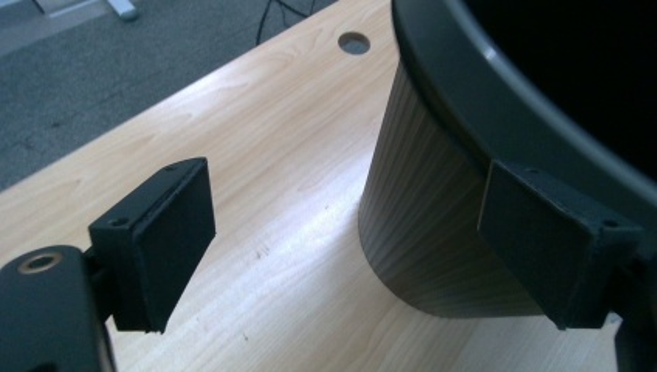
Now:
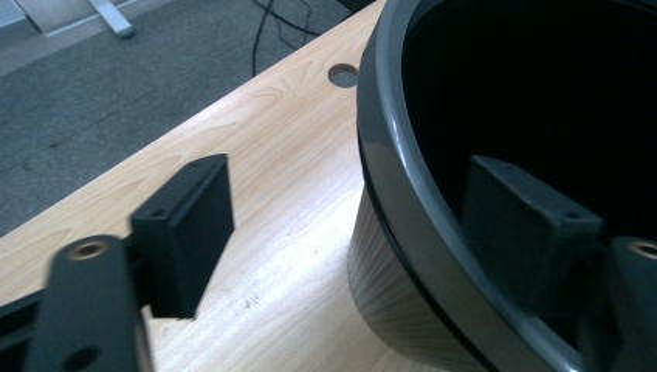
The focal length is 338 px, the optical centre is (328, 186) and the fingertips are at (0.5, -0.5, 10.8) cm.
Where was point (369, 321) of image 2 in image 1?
[379, 274]
